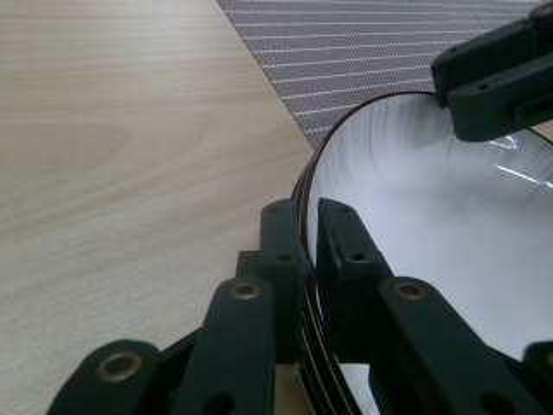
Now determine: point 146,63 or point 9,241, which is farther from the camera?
Point 146,63.
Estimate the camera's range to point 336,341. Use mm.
81 millimetres.
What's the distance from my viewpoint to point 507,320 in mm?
175 millimetres.
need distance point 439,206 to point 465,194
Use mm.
17 millimetres.
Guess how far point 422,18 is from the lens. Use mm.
331 millimetres.
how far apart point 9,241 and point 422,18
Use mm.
350 millimetres.
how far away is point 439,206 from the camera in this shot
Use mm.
190 millimetres.
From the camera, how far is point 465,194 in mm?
194 millimetres.
